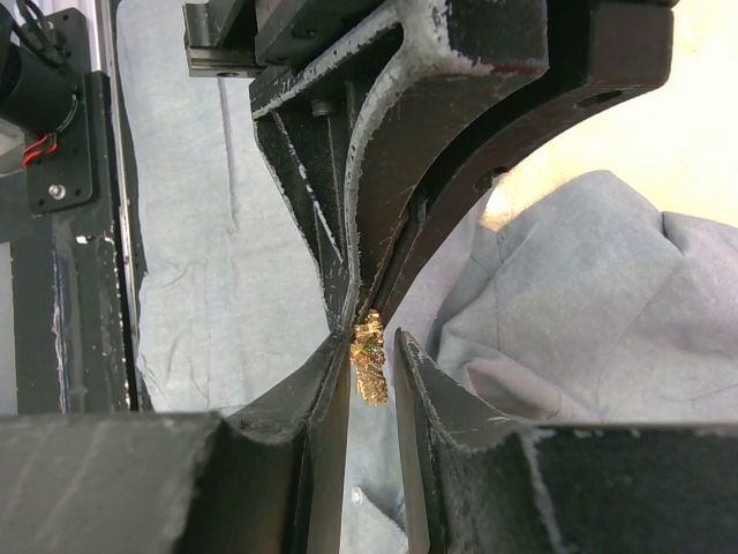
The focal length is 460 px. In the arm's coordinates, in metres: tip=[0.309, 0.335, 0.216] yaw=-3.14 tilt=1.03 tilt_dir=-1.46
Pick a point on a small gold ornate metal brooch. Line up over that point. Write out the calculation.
Small gold ornate metal brooch: at (367, 357)
Spot straight below the gripper: (421, 344)
Offset right in the image: about -0.001 m
Offset up in the image: about -0.006 m
Image right, in the arm's axes = (cos(yaw), sin(yaw)) = (cos(-3.14), sin(-3.14)) = (-1.000, -0.002)
Image up, in the arm's axes = (-sin(yaw), cos(yaw)) = (0.002, -1.000)
Move = offset right * image right + offset up * image up = -0.001 * (-1.000, -0.002) + (-0.006) * (0.002, -1.000) = (0.001, 0.006) m
New position = tip + move = (0.309, 0.335) + (0.001, 0.006) = (0.310, 0.341) m
Length of the move = sqrt(0.001^2 + 0.006^2) = 0.006 m
Lined up to begin with (within 0.02 m)? 0.006 < 0.02, so yes
